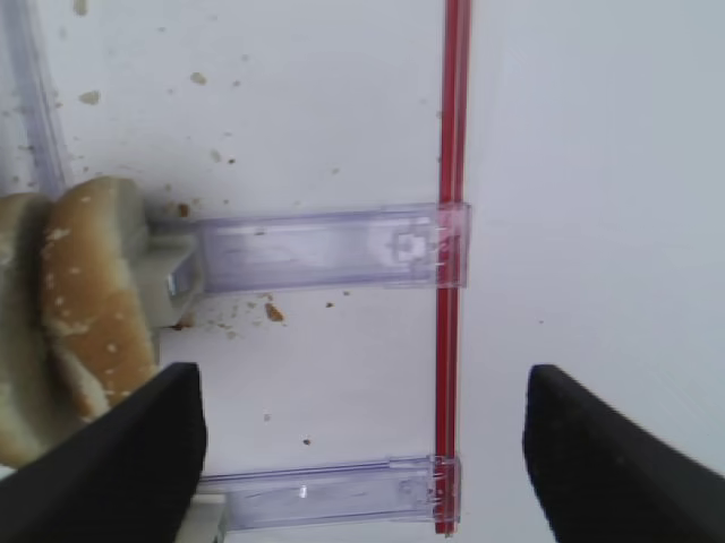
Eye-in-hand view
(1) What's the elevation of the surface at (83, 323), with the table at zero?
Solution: 3.2 inches.
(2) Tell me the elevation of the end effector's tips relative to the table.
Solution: 5.0 inches.
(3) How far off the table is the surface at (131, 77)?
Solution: 0.0 inches.
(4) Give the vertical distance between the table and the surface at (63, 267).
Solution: 2.9 inches.
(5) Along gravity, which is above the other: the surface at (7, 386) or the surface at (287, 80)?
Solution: The surface at (7, 386).
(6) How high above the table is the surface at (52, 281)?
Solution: 2.9 inches.
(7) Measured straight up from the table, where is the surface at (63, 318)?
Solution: 3.1 inches.
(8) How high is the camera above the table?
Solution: 8.9 inches.
